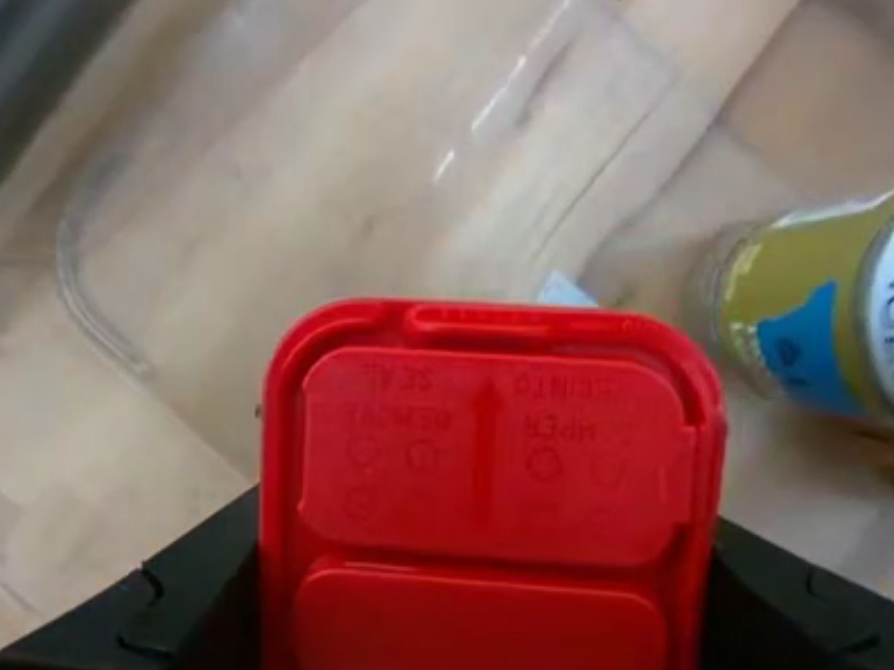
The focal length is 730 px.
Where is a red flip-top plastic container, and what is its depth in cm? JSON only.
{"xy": [488, 538], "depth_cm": 7.2}
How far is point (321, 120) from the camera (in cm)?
17.6
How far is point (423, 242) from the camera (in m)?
0.179
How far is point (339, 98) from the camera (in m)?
0.176
